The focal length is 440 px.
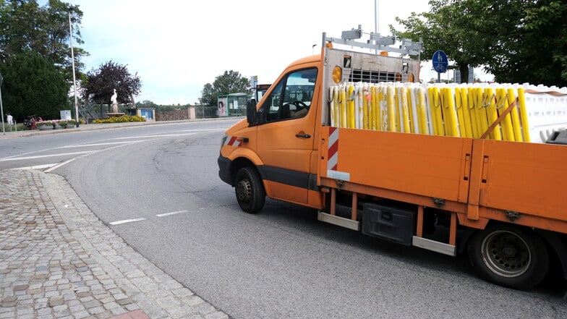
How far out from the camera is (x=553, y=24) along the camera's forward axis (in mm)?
9711

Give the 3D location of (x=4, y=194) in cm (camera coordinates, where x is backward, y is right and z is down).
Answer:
(-845, -540, 67)

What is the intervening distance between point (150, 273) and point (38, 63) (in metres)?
39.1

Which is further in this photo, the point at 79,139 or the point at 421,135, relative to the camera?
the point at 79,139

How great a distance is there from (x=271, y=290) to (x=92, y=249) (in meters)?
2.58

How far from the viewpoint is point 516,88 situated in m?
4.21

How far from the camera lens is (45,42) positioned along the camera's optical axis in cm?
4444

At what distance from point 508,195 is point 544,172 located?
0.37 meters

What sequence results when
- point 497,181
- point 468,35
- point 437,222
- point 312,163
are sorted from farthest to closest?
point 468,35
point 312,163
point 437,222
point 497,181

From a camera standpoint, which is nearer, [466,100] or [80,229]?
[466,100]

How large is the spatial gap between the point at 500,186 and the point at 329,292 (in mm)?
1885

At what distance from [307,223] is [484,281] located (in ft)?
9.21

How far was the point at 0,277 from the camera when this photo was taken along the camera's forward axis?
4480 millimetres

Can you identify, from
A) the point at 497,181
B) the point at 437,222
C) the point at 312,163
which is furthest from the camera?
the point at 312,163

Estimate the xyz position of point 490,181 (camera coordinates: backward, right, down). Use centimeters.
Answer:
(-411, 195, 21)

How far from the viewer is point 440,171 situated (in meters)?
4.46

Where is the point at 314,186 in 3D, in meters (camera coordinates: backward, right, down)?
(-5.93, 0.43, 0.36)

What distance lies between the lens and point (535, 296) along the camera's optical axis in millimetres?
4066

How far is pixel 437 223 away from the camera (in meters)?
4.97

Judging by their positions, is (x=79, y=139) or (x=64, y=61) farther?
(x=64, y=61)

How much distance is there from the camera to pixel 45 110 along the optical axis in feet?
120

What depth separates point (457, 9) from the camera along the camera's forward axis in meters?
13.1

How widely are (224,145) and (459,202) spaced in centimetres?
441
